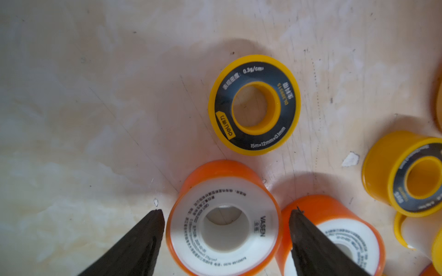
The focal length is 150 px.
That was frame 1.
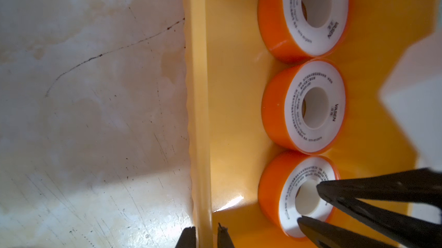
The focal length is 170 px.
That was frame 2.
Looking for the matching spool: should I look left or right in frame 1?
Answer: right
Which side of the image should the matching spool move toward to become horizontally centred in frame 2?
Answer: left
